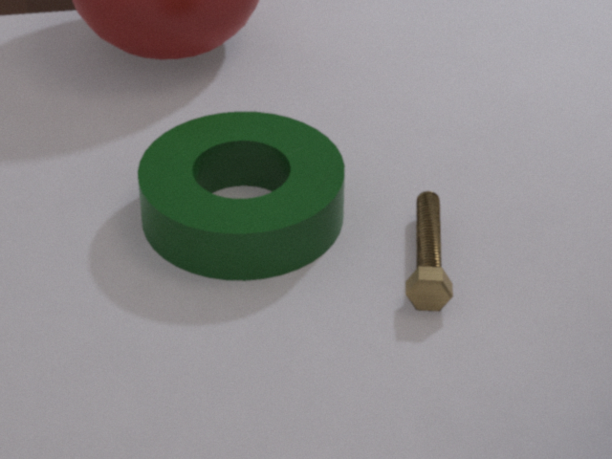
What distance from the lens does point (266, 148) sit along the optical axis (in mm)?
439

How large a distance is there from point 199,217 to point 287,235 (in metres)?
0.028

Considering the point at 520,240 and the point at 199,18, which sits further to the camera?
the point at 199,18

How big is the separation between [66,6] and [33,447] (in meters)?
1.473

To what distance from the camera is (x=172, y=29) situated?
0.480m

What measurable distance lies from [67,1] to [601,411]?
4.893ft

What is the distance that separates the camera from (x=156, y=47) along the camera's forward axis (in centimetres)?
48.9

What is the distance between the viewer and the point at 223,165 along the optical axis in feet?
1.457

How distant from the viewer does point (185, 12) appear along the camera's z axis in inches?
18.74

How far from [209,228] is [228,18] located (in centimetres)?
11.5

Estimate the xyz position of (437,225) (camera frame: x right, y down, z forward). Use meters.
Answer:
(0.042, -0.001, 0.421)

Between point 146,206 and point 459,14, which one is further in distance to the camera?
point 459,14

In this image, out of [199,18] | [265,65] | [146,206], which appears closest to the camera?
[146,206]

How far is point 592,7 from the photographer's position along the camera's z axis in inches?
21.67

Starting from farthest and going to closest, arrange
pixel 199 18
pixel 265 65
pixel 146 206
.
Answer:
pixel 265 65
pixel 199 18
pixel 146 206

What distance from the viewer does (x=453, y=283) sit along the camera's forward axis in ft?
1.353

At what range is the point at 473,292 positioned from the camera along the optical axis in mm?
409

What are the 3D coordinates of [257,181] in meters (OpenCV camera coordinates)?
(-0.016, -0.016, 0.449)

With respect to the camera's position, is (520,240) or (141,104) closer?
(520,240)

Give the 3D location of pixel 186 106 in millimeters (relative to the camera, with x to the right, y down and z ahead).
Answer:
(-44, -46, 490)

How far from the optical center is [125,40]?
0.489 metres

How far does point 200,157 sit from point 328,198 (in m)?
0.048

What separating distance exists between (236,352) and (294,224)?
0.045 meters
